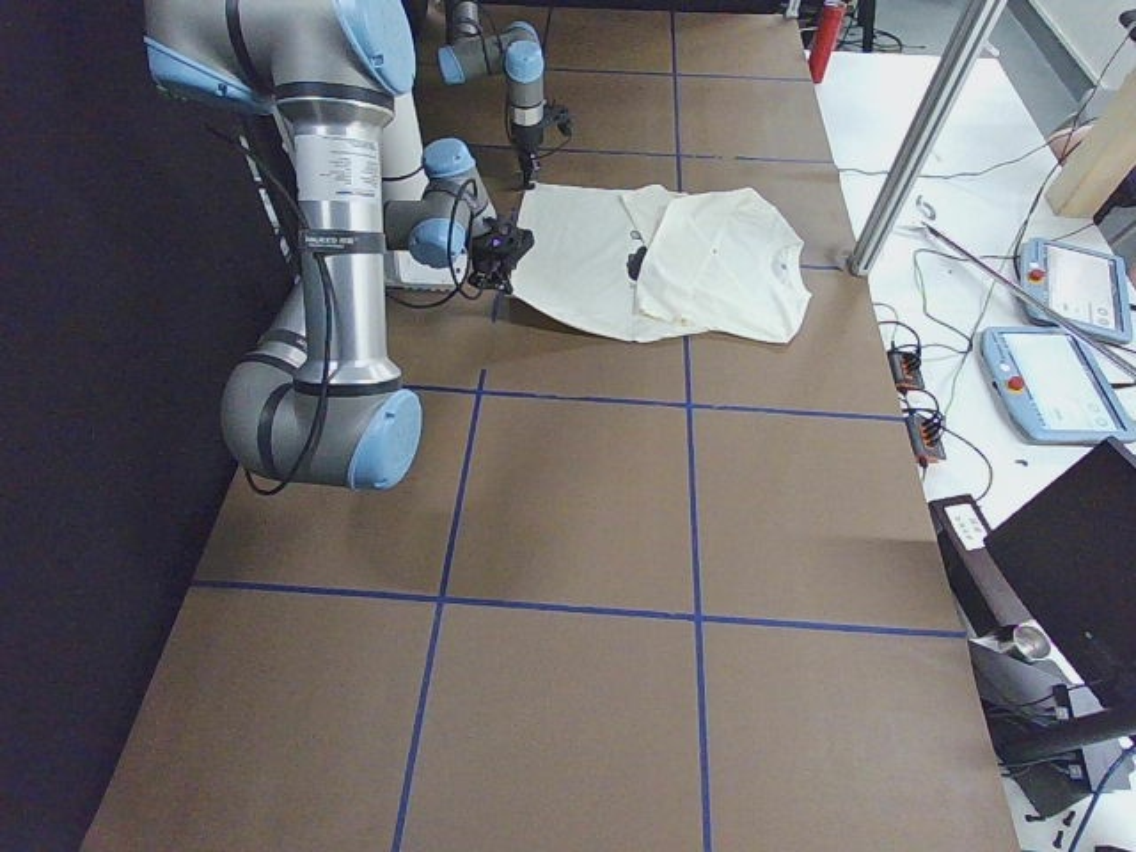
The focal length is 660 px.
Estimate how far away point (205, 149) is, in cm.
105.0
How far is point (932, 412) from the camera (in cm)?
129.0
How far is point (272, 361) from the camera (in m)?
0.780
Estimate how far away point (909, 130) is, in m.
1.175
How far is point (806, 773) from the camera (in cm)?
88.3
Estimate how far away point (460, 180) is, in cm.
99.4
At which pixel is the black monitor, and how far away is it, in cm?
(1071, 552), 86.3 cm
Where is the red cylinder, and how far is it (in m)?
(822, 47), 2.008 m
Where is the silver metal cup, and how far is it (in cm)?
(1032, 645), 105.6 cm
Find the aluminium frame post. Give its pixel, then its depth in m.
(915, 157), 1.194 m
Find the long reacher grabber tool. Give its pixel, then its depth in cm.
(1030, 295), 149.2 cm
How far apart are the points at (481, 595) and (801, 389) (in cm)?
70.8
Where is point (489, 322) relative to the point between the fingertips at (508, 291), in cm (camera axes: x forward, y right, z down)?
7.6, -4.7, 4.8
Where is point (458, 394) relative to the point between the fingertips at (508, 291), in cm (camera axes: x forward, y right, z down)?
-3.1, -9.2, 20.2
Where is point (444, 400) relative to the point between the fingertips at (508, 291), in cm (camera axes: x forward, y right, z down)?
-4.0, -11.7, 21.2
